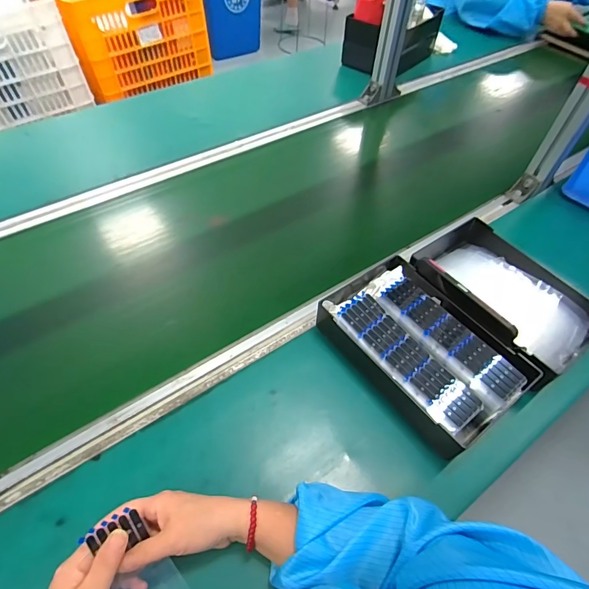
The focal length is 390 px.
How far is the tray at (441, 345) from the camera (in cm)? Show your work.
Opposite edges: (358, 277), (495, 420)
Actual size ≈ 27.0 cm
Size in pixels = √((495 - 358)² + (420 - 277)²) = 198 px
Depth = focal length · actual size / size in pixels = 390 · 27.0 / 198 = 53.2 cm
